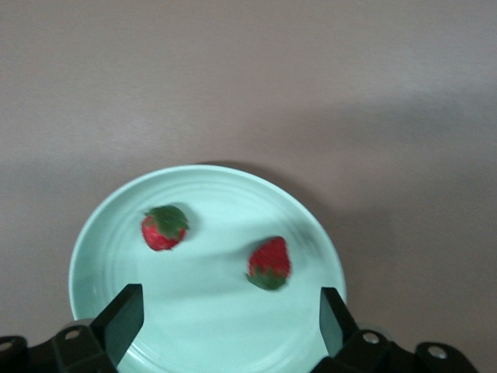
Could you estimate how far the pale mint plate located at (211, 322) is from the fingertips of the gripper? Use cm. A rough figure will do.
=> 9 cm.
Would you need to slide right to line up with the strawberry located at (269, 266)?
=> Yes.
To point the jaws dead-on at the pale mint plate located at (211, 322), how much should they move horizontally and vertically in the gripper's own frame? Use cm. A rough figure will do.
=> Left: 2 cm; down: 5 cm.
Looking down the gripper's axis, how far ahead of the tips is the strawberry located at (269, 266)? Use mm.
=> 40 mm.
